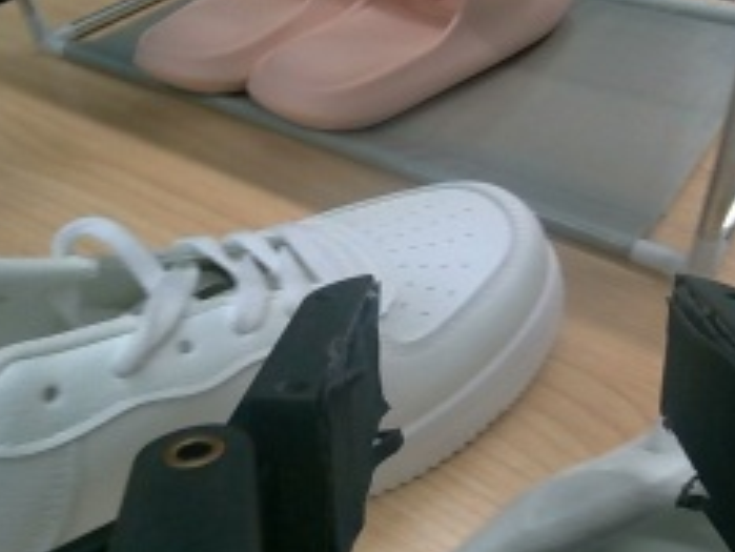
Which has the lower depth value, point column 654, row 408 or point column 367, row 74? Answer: Pretty sure it's point column 654, row 408.
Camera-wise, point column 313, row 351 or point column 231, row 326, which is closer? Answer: Point column 313, row 351, by the look of it.
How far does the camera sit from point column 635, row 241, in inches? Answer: 11.6 inches from the camera.
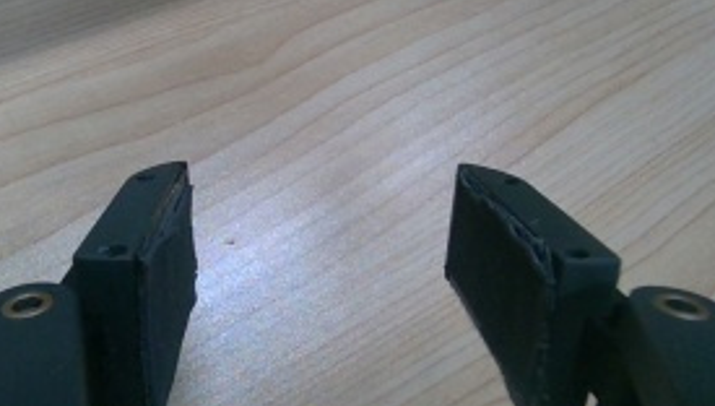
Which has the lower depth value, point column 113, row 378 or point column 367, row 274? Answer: Pretty sure it's point column 113, row 378.
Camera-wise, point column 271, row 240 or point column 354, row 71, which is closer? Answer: Point column 271, row 240, by the look of it.
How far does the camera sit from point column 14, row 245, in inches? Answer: 5.0 inches from the camera.
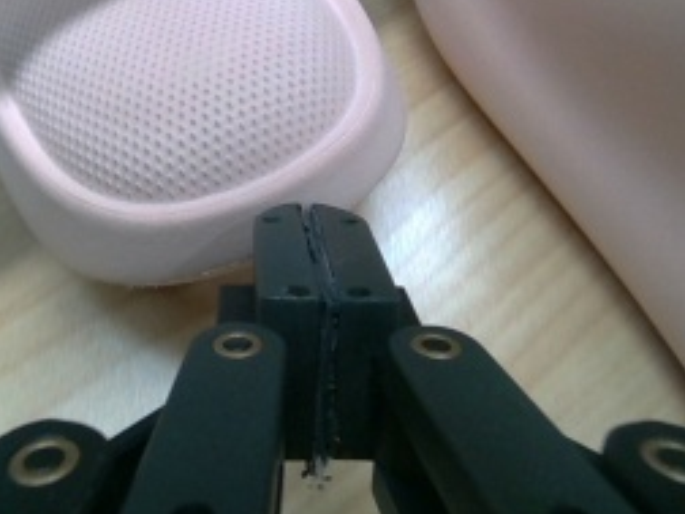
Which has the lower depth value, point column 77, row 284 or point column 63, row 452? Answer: Pretty sure it's point column 63, row 452.
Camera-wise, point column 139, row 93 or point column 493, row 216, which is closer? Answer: Point column 139, row 93, by the look of it.
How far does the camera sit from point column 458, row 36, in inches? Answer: 6.2 inches from the camera.
